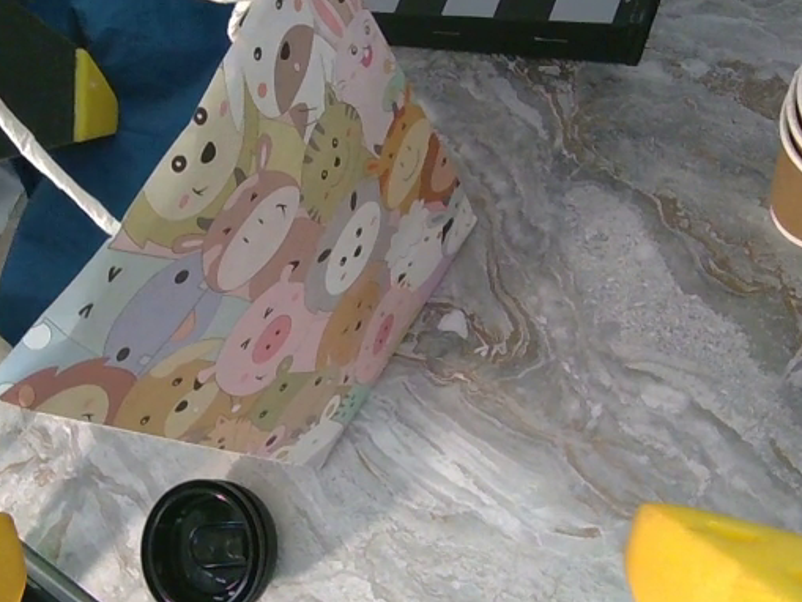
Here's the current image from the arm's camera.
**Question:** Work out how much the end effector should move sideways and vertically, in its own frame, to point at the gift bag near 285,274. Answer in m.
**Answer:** left by 0.015, then down by 0.032

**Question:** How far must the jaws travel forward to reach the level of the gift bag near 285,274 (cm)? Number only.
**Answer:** 18.3

